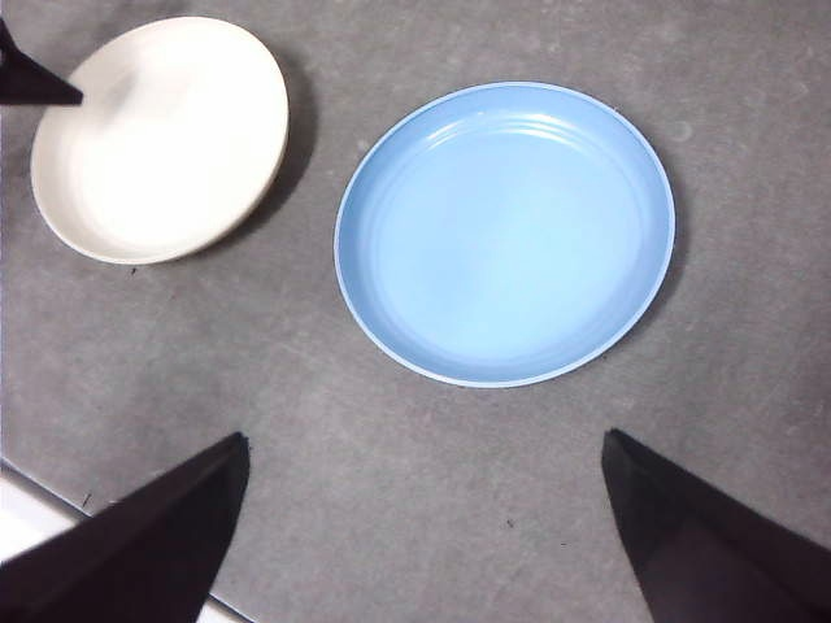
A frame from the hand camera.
object width the blue plate at x=505, y=234:
200 mm.
the blue plate at x=505, y=234 camera distance:
370 mm.
the white plate at x=162, y=136 distance from lens:
450 mm.
